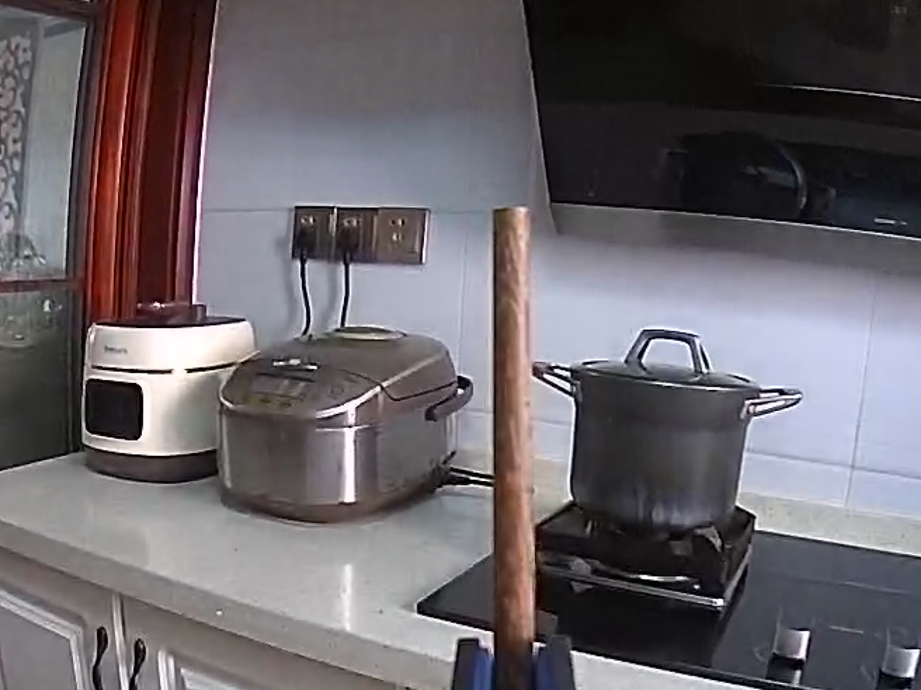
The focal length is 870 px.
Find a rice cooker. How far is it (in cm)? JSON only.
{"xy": [336, 431], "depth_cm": 102.5}
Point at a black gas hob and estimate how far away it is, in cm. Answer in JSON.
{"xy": [855, 640], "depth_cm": 78.8}
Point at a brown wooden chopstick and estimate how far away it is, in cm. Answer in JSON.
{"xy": [511, 515], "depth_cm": 14.9}
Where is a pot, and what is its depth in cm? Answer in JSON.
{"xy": [666, 431], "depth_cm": 86.4}
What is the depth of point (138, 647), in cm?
92.0
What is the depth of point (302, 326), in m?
1.45
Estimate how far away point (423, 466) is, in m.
1.14
